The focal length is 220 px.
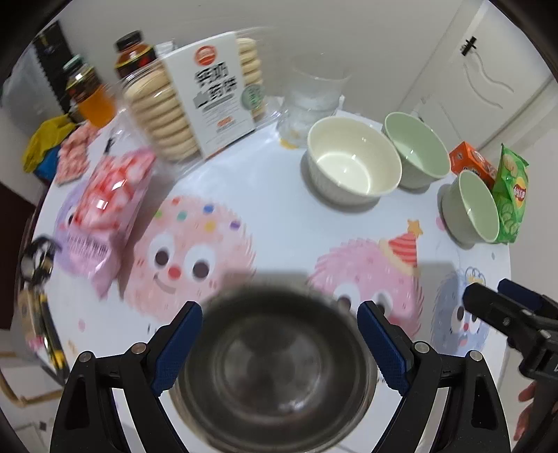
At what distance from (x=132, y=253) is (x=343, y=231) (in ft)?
0.83

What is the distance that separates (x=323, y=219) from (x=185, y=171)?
0.18 m

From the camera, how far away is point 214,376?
16.8cm

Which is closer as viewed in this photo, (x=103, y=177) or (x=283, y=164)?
(x=103, y=177)

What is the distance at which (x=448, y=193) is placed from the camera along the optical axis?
247 millimetres

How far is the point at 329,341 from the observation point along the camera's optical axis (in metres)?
0.18

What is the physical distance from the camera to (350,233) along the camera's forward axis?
9.54 inches

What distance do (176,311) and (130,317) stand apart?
65mm

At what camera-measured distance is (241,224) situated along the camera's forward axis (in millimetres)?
236

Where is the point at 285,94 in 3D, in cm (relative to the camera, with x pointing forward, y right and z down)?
(22.3, 0.7, -16.0)

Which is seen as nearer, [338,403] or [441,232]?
[338,403]

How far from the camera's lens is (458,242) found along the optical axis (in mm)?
253

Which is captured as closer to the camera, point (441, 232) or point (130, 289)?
point (130, 289)

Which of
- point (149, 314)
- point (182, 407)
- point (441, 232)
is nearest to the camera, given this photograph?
point (182, 407)

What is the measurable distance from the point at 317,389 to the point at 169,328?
0.19m

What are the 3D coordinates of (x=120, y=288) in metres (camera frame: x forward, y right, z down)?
(0.199, -0.191, 0.069)

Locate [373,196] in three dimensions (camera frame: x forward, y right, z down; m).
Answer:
(0.197, 0.093, -0.031)

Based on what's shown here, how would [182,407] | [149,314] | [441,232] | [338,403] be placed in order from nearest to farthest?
[182,407]
[338,403]
[149,314]
[441,232]

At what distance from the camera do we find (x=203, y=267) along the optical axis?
21.7 centimetres

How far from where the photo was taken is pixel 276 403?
0.17m

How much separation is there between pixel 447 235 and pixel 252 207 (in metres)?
0.29

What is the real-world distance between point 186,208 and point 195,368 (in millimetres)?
175

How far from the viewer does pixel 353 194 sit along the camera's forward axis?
20.3 centimetres
